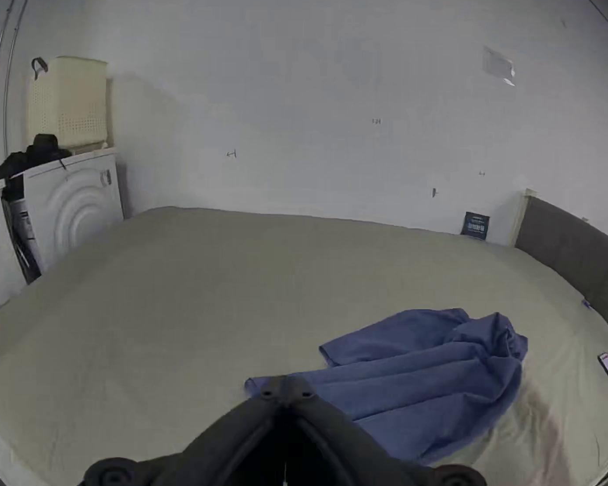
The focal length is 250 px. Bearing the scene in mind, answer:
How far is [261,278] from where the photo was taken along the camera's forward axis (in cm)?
57.8

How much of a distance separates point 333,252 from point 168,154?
95.8 cm

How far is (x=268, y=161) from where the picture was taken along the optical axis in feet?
3.595

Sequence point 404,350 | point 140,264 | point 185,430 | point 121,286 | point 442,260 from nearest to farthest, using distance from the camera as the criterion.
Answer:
point 185,430 < point 404,350 < point 121,286 < point 140,264 < point 442,260

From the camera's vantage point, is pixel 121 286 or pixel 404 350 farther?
pixel 121 286

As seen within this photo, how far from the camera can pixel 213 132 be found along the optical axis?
3.439ft

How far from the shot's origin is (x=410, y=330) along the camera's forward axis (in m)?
0.407

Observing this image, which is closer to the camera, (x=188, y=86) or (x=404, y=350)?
(x=404, y=350)

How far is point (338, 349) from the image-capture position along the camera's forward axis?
0.375m

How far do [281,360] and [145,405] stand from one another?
218 millimetres

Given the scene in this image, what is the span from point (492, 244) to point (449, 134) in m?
0.587

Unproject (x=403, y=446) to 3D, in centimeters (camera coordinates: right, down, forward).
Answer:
(12.3, 23.3, 21.0)

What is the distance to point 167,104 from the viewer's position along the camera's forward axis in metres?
0.986

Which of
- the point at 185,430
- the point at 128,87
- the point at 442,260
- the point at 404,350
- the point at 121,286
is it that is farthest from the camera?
the point at 128,87

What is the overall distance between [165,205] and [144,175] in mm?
210

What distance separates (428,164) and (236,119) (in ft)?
2.981

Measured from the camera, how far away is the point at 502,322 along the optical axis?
0.360m

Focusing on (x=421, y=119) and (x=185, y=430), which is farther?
(x=421, y=119)

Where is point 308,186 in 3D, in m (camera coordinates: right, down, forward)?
(0.021, -0.262, 1.132)

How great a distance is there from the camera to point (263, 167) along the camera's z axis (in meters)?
1.106

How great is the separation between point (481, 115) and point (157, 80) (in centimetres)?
159.6

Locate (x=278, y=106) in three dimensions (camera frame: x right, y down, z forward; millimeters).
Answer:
(-103, -609, 1005)

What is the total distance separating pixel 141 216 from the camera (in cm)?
100.8
